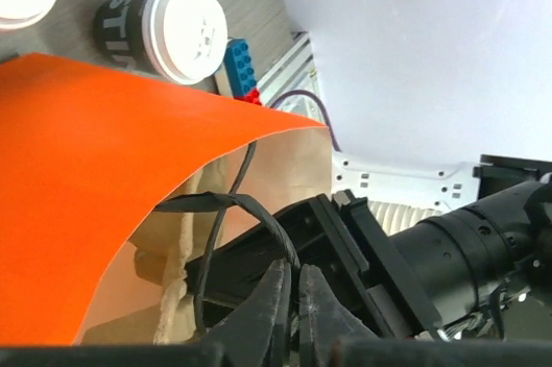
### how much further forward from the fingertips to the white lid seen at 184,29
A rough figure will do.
0.29 m.

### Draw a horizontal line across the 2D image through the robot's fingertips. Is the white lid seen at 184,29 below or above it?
Above.

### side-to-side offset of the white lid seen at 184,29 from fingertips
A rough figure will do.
0.10 m to the left.

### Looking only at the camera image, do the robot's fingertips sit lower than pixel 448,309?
No.

